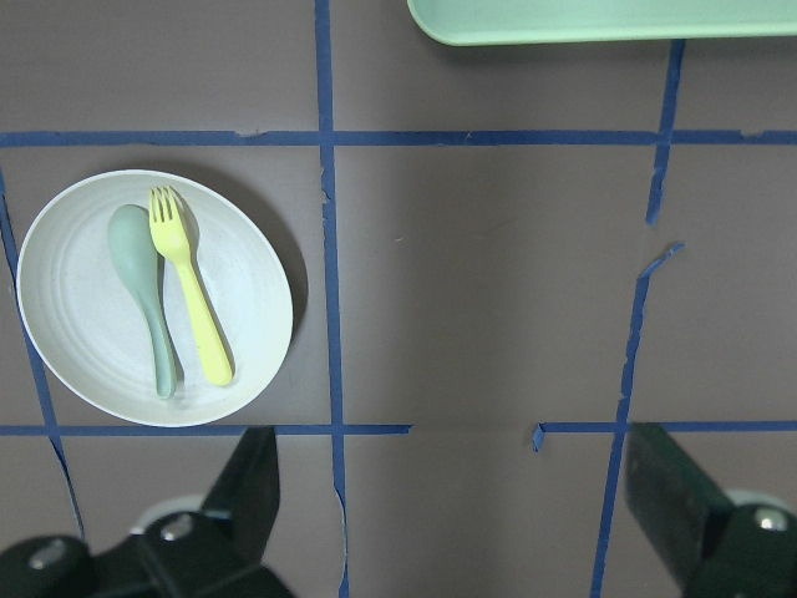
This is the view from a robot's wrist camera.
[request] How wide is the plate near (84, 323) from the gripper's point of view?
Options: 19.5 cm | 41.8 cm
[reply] 19.5 cm
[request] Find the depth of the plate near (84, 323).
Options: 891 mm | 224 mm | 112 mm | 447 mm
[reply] 447 mm
